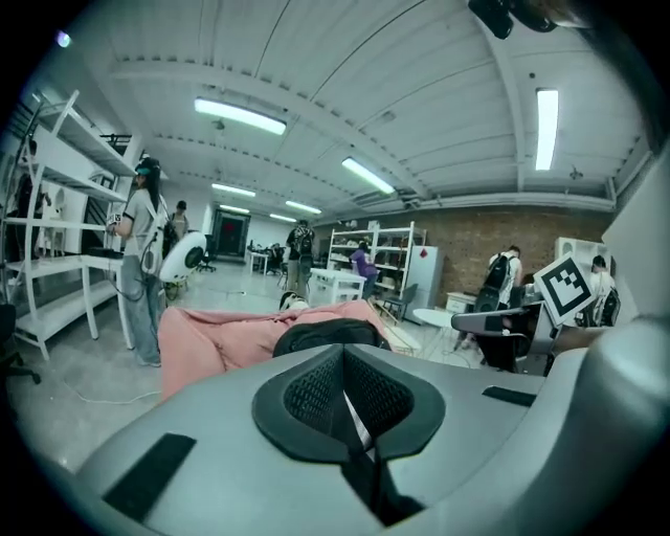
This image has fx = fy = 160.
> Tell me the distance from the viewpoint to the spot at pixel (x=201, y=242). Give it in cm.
It's roughly 97 cm from the lens.
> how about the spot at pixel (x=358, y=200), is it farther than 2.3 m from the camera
yes
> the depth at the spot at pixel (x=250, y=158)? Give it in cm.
It's 283 cm away.
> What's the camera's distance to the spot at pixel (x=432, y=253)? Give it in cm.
Around 272 cm.
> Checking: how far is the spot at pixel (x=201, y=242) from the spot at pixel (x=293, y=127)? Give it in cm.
Somewhere around 225 cm.
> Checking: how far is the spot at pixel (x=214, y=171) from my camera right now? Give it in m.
3.29 m or so.
